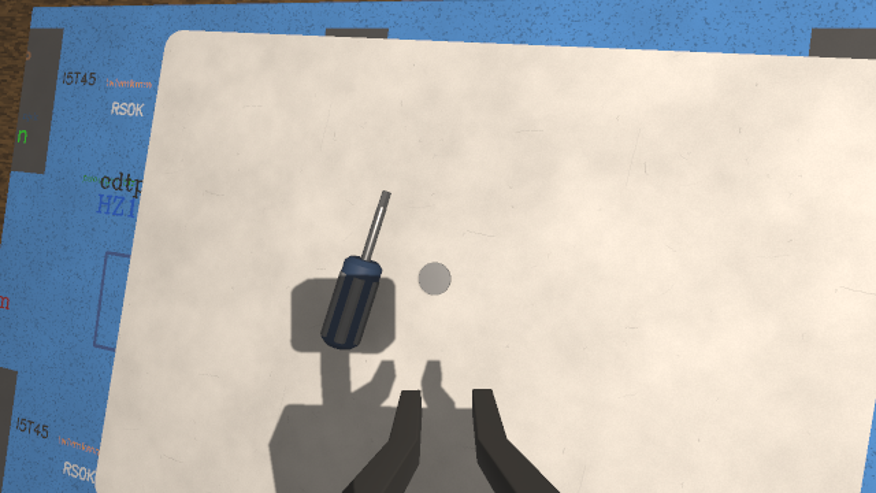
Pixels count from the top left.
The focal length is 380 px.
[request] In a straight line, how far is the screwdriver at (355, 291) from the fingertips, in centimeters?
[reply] ~9.9 centimeters
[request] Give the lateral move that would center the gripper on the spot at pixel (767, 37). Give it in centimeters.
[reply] 16.9 centimeters right
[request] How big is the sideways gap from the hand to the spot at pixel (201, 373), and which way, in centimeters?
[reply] 16.7 centimeters left
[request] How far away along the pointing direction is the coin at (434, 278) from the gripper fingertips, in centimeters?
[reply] ~10.0 centimeters
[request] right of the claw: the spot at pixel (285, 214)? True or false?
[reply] false
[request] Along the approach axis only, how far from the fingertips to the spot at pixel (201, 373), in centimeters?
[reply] ~10.5 centimeters
